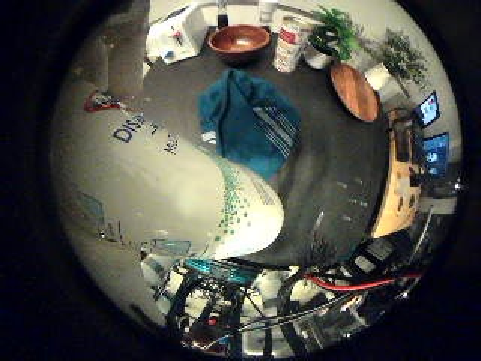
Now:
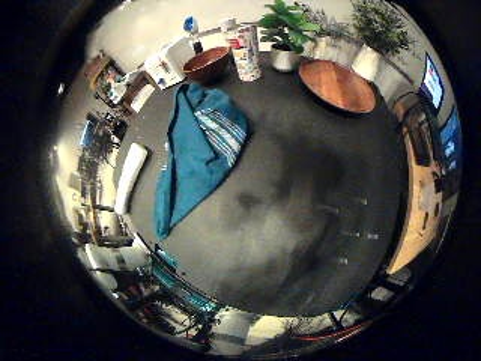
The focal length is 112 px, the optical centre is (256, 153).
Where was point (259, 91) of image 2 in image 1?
[294, 85]
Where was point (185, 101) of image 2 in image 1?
[239, 92]
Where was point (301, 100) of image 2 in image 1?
[327, 100]
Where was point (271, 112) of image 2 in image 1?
[307, 109]
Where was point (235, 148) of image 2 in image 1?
[288, 142]
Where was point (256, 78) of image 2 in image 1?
[291, 71]
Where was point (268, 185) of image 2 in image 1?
[309, 169]
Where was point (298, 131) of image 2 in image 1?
[326, 129]
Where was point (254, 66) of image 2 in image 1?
[294, 61]
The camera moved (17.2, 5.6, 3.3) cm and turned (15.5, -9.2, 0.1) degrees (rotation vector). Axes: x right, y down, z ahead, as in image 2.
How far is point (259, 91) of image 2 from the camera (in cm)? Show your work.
Same point in image 1: (294, 85)
Lens distortion: too large to triangulate
Estimated depth ≈ 31.7 cm
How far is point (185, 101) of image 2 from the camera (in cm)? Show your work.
Same point in image 1: (239, 92)
Lens distortion: too large to triangulate
Estimated depth ≈ 22.9 cm
